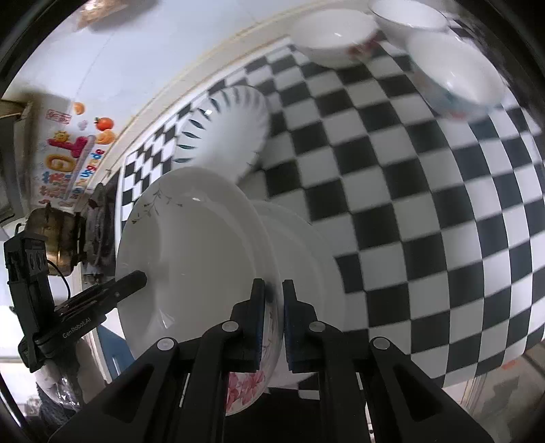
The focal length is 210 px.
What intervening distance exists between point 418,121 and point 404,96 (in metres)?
0.039

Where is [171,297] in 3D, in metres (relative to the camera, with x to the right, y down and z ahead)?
(-0.101, 0.067, 0.188)

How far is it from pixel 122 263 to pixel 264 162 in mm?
211

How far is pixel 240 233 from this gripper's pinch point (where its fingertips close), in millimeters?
45

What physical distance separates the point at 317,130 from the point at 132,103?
1.486 feet

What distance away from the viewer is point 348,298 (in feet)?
0.632

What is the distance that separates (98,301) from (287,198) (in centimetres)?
22.4

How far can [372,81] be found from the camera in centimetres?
19.0

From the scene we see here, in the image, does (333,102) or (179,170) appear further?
(333,102)

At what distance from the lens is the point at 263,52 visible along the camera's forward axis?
27.5 centimetres

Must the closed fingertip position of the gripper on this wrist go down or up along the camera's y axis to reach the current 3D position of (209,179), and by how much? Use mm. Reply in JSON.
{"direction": "up", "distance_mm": 73}

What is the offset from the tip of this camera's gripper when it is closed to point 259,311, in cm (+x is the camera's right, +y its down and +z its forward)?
(-0.6, -0.1, -4.1)

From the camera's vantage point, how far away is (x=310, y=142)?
8.87 inches

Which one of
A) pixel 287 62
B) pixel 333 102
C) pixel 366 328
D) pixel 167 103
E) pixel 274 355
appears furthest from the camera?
pixel 167 103

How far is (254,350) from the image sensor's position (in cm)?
6.7

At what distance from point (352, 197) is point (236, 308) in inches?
6.39

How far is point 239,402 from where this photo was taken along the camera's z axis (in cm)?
10.8

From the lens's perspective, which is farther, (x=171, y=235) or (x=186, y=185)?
(x=171, y=235)

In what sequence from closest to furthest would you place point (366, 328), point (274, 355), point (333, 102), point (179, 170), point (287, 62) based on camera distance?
point (274, 355)
point (179, 170)
point (366, 328)
point (333, 102)
point (287, 62)

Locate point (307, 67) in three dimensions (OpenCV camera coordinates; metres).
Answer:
(0.053, -0.239, 0.233)

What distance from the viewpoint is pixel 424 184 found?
0.164 meters

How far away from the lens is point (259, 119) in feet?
0.828

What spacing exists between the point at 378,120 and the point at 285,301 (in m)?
0.214

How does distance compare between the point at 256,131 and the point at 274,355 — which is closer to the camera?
the point at 274,355

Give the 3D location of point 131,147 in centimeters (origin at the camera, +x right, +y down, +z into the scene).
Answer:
(-40.1, -24.3, 46.8)

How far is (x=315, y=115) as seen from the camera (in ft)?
0.736

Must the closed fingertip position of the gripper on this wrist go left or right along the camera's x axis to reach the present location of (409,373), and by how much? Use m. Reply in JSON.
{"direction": "right", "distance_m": 0.044}
